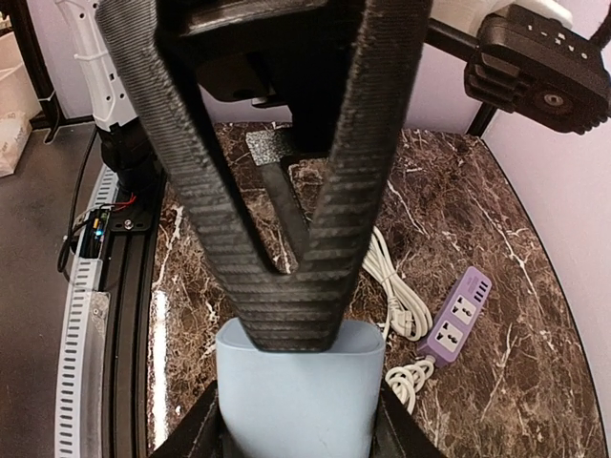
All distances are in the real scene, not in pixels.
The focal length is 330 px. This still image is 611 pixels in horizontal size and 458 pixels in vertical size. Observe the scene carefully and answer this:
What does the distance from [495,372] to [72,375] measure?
0.577 m

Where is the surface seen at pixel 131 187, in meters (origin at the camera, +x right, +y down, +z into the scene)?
(-0.258, -0.066, 0.464)

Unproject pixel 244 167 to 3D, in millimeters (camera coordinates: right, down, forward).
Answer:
(-88, -106, 548)

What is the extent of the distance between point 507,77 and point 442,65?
649mm

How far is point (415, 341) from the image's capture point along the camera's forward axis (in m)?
0.406

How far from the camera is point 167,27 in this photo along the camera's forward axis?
5.0cm

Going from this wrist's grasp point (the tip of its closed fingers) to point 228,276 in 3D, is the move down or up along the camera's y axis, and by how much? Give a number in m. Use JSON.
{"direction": "up", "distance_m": 0.044}

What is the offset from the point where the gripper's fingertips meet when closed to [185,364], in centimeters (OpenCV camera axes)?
(-13.4, 11.1, 26.3)

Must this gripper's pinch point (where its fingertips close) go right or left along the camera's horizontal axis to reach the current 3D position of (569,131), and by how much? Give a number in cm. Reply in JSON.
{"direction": "right", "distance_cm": 10.8}

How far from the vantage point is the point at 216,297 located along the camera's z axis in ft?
1.352

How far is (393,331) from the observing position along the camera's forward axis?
1.355ft

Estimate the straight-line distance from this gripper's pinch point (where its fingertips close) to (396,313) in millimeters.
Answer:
334

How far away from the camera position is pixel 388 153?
48 mm

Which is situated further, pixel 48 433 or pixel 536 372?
pixel 536 372

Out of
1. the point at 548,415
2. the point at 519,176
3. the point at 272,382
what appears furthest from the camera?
the point at 519,176

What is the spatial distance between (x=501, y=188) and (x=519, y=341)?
1.123 ft

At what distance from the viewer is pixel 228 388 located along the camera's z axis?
7.1 cm

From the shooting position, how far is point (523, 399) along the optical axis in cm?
36.2

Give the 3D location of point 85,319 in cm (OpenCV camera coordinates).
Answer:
(-28.0, 11.9, 36.2)

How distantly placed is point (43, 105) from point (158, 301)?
50.7 cm

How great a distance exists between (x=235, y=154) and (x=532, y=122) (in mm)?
635

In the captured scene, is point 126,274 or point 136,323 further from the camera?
point 126,274

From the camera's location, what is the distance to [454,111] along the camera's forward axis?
2.326 ft

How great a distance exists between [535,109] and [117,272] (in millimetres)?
474

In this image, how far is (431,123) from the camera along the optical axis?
0.741 meters

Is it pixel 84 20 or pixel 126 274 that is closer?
pixel 84 20

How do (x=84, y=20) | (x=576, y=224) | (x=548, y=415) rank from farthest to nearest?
(x=576, y=224) > (x=548, y=415) > (x=84, y=20)
